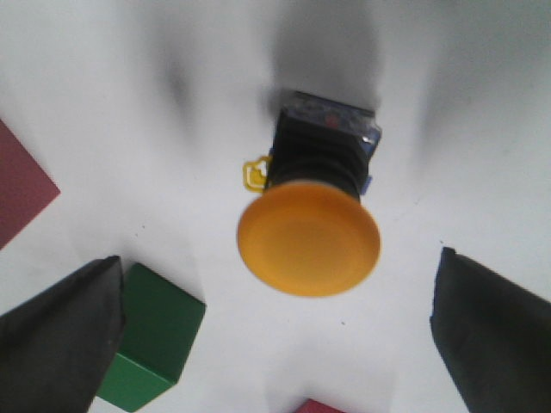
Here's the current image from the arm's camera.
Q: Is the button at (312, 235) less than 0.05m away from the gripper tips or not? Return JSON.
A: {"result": true}
